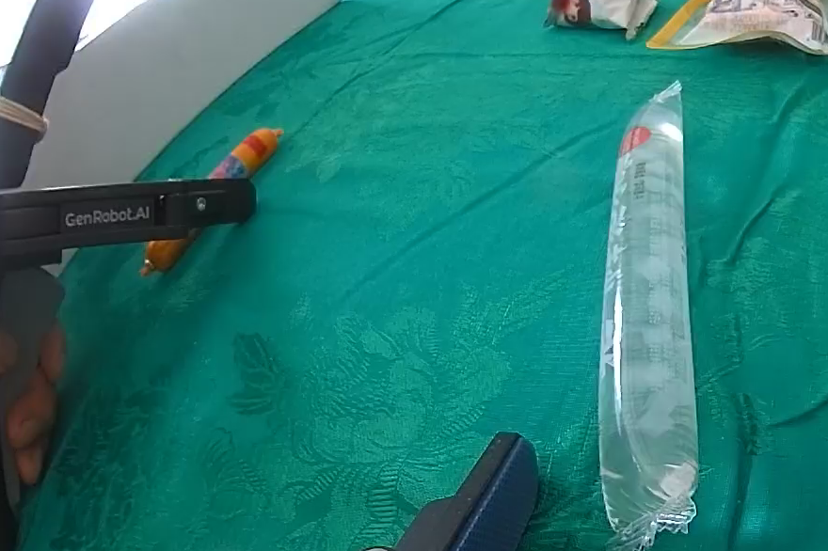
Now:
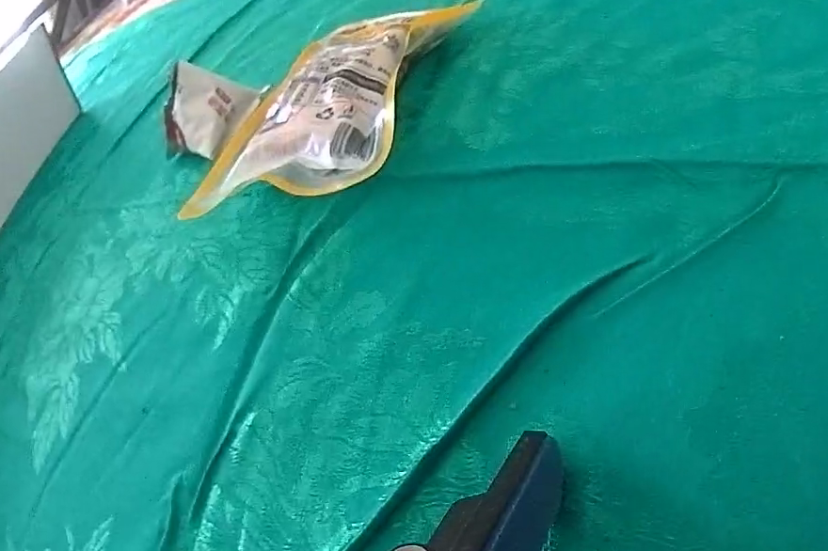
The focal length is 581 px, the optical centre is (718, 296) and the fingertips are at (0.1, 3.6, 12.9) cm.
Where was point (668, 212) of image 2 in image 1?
out of view
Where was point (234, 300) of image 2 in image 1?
[725, 120]
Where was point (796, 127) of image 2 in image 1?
out of view
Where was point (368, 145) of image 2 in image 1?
out of view
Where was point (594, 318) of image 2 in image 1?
out of view
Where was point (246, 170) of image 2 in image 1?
[713, 34]
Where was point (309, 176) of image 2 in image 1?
[800, 48]
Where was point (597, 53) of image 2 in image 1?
out of view
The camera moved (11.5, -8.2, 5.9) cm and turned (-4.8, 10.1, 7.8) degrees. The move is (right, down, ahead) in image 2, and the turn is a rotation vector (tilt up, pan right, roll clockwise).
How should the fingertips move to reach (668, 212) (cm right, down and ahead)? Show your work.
Same point in image 1: out of view, so can't triangulate
Estimated depth ≈ 16.9 cm
Right of the camera = (x - centre x) * depth / focal length = (668 - 718) * 16.9 / 581 = -1.5 cm
Down from the camera = (y - centre y) * depth / focal length = (212 - 296) * 16.9 / 581 = -2.4 cm
From the fingertips = (right, down, depth) - fingertips = (-1.5, -2.4, 16.9) - (0.1, 3.6, 12.9) = (-1.6, -6.0, 4.0) cm
Between the fingers? no
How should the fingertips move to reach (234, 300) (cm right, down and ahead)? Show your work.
Same point in image 1: (725, 120)
Lens distortion: too large to triangulate
Estimated depth ≈ 14.2 cm
Right of the camera ≈ -15.9 cm
Down from the camera ≈ 0.1 cm
From the fingertips = (right, down, depth) - fingertips = (-15.9, 0.1, 14.2) - (0.1, 3.6, 12.9) = (-16.0, -3.5, 1.3) cm
Between the fingers? no
